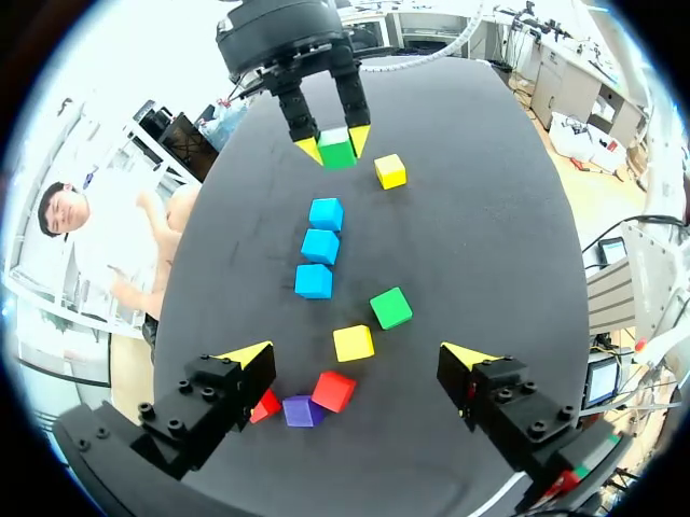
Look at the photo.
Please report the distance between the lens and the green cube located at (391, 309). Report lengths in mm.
200 mm
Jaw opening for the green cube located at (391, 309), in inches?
1.2 in
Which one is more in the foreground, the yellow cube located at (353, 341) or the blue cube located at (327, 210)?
The yellow cube
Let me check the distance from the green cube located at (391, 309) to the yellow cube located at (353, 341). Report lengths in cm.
4.6 cm
